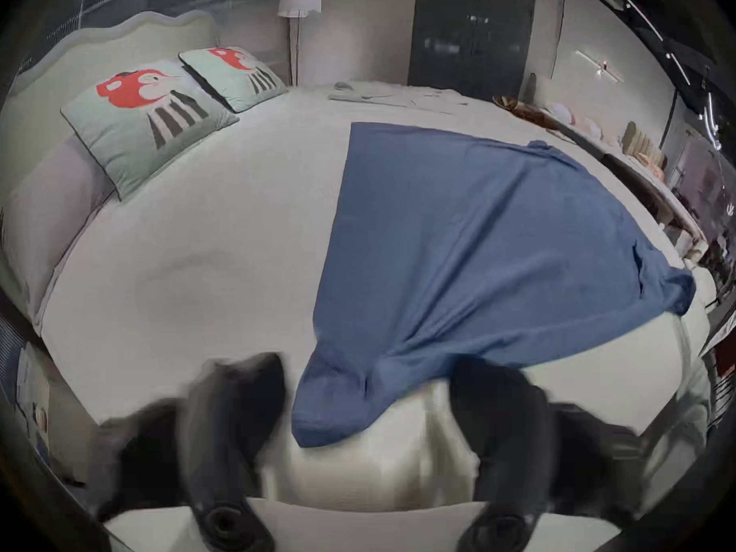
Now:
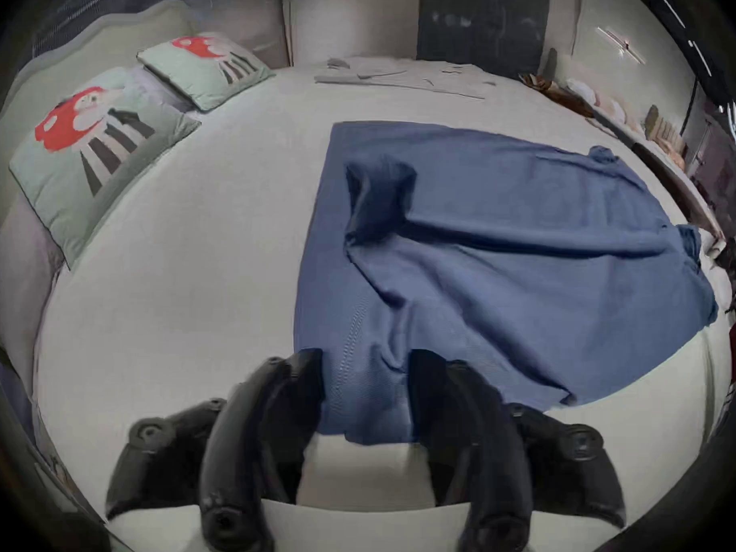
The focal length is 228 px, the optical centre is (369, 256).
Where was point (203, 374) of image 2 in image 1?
[293, 212]
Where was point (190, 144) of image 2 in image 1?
[233, 132]
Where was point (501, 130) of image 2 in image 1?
[461, 132]
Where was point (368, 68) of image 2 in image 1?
[368, 90]
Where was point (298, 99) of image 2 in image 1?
[319, 109]
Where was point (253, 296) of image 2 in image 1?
[324, 184]
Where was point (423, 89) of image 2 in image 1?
[409, 107]
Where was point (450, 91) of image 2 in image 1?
[430, 109]
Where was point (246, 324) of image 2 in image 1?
[322, 192]
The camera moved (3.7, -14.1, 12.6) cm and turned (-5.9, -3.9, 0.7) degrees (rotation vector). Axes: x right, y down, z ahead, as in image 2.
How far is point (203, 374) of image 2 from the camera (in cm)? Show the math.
Match in image 1: (293, 212)
Lens distortion: too large to triangulate
Estimated depth ≈ 10.4 cm
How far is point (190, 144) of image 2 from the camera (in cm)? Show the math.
Match in image 1: (233, 132)
Lens distortion: too large to triangulate
Estimated depth ≈ 31.5 cm
